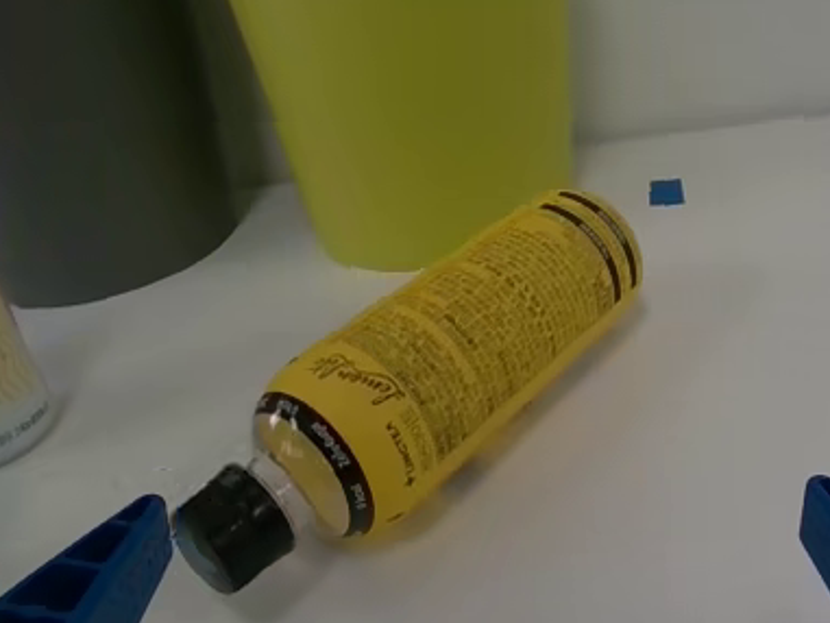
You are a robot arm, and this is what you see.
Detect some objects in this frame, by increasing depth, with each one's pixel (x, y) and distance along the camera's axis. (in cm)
yellow bottle: [367, 421], 25.6 cm
blue square sticker: [667, 192], 50.7 cm

